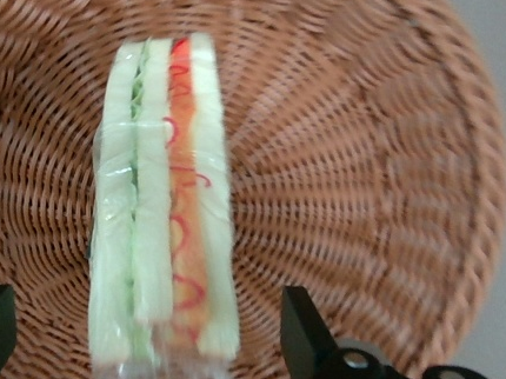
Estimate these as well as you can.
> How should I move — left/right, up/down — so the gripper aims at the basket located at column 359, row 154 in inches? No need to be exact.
4 inches right and 1 inch up
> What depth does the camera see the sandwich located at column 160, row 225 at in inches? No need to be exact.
around 6 inches
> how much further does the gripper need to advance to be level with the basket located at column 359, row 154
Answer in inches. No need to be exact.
around 4 inches
